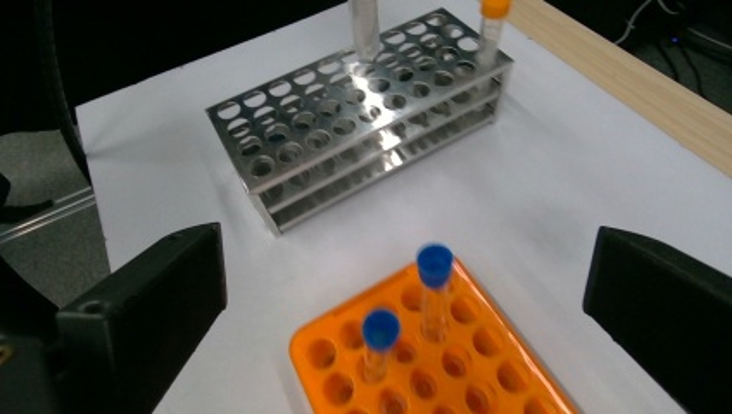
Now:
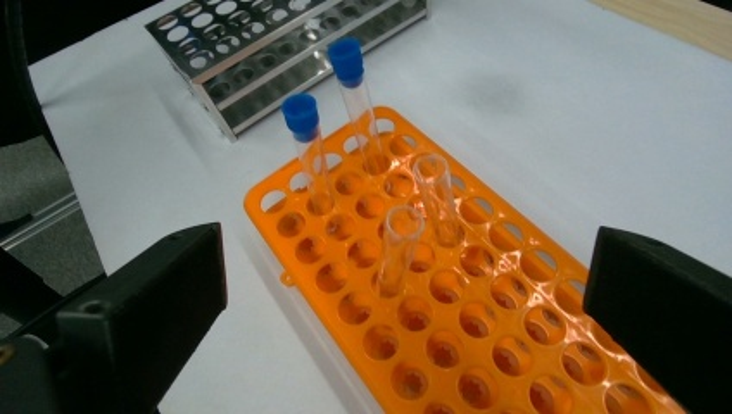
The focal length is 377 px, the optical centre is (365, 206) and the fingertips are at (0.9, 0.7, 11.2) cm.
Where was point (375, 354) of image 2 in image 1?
out of view
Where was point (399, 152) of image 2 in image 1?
[460, 317]
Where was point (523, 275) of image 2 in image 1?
out of view
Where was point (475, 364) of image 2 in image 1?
out of view
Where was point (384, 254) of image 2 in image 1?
out of view
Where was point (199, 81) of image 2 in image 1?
[256, 193]
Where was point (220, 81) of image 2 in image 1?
[276, 185]
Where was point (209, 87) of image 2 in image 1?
[264, 192]
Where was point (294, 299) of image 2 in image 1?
out of view
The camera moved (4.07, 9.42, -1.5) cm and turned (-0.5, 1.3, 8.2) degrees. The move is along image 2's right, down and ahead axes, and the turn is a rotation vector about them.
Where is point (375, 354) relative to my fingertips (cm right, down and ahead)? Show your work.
Same point in image 1: out of view, so can't triangulate
Depth by eye ≈ 19.0 cm
Right of the camera = (x − centre x) × depth ÷ focal length = (375 − 365) × 19.0 ÷ 377 = 0.5 cm
Down from the camera = (y − centre y) × depth ÷ focal length = (354 − 206) × 19.0 ÷ 377 = 7.5 cm
From the fingertips = (right, down, depth) − fingertips = (0.5, 7.5, 19.0) − (0.9, 0.7, 11.2) = (-0.4, 6.8, 7.8) cm
Between the fingers? no
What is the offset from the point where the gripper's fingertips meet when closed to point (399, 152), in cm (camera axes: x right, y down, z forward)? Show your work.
Same point in image 1: (460, 317)
Lens distortion: small
With the camera's turn undone = (460, 317) rotated by (0.5, -1.3, -8.2) degrees = (465, 299)
Shift in y = 299 − 152 = 147 px
Pixels from centre = 299 − 206 = 93 px
Depth = (focal length × move down − pixels from centre × move ahead) ÷ shift = (377 × 9.42 − 93 × (-1.5)) ÷ 147 = (3551.34 − (-139.5)) ÷ 147 = 3690.84 ÷ 147 = 25.1 cm
Right of the camera = (x − centre x) × depth ÷ focal length = (399 − 365) × 25.1 ÷ 377 = 2.3 cm
Down from the camera = (y − centre y) × depth ÷ focal length = (152 − 206) × 25.1 ÷ 377 = -3.6 cm
From the fingertips = (right, down, depth) − fingertips = (2.3, -3.6, 25.1) − (0.9, 0.7, 11.2) = (1.4, -4.3, 13.9) cm
Between the fingers? no
